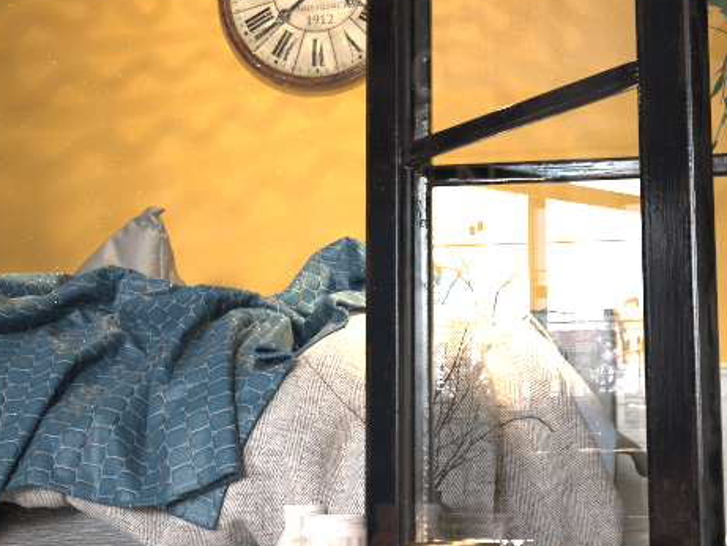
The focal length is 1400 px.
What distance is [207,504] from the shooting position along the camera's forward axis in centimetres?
233

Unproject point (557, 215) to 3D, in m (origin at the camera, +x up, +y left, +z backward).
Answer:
(0.07, -0.23, -1.65)

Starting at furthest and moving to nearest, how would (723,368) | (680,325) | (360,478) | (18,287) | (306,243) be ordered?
(306,243) > (18,287) > (360,478) > (723,368) > (680,325)

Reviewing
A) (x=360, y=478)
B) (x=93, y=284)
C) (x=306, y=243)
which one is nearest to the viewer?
(x=360, y=478)

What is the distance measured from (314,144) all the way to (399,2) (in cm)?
286

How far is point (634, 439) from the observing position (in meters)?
1.51

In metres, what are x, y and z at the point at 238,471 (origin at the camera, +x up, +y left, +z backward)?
(-0.32, 0.20, -2.28)

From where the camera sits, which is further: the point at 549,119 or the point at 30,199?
the point at 30,199

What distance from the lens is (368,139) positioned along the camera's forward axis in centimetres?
201

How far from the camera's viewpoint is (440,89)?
188 centimetres

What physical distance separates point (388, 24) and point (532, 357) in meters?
0.58

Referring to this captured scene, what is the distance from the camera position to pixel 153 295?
9.04 feet

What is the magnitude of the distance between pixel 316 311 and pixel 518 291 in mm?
1143

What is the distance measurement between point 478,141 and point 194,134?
10.6 feet

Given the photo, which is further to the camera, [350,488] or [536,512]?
[350,488]

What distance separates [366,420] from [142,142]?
10.5ft

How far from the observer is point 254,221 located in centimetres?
483

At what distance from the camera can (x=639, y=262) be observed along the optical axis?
5.01 feet

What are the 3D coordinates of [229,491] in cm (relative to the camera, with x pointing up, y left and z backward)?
(-36, 22, -233)

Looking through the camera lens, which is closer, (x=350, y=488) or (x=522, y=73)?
(x=522, y=73)

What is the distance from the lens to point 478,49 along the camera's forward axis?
1.82 metres

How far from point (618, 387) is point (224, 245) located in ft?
11.2

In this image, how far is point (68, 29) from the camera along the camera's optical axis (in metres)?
5.09
